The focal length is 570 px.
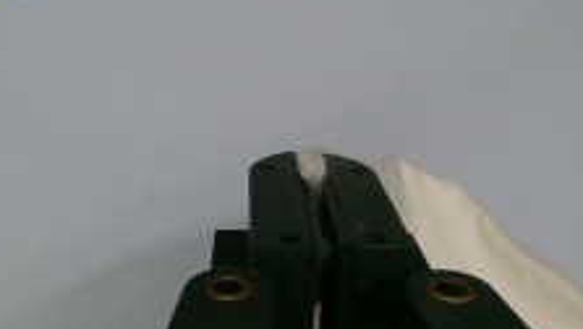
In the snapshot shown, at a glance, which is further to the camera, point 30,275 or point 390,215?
point 30,275

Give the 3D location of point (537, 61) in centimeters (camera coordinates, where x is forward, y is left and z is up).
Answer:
(28.6, -12.1, 5.0)

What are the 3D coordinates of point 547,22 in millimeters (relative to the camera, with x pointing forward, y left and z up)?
(301, -132, 73)

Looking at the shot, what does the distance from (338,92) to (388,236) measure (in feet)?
0.606

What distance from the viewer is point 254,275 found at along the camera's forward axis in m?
0.077

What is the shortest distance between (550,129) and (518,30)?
0.201 ft

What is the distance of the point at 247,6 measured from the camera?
11.41 inches

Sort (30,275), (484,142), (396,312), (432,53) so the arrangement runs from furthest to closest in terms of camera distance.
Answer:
(432,53) > (484,142) > (30,275) > (396,312)

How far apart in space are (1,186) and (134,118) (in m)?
0.062

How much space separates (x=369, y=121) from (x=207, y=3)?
10.3 centimetres

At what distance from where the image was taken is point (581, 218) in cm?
24.1

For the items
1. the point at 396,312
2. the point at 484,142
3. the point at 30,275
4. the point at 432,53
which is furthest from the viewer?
the point at 432,53

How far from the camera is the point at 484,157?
25.3 cm

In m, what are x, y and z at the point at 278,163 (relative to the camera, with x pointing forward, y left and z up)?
(0.120, 0.003, 0.000)

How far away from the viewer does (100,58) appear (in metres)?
0.266

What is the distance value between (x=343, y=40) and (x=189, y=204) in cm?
11.5

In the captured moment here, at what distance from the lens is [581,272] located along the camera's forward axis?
228 millimetres

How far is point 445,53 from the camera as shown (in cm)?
28.4

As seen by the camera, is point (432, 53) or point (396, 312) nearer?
point (396, 312)

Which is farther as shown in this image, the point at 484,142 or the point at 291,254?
the point at 484,142

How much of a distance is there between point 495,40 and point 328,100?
0.095 metres

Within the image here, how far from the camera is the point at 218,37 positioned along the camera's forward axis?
0.910 ft

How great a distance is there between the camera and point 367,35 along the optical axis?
0.286m
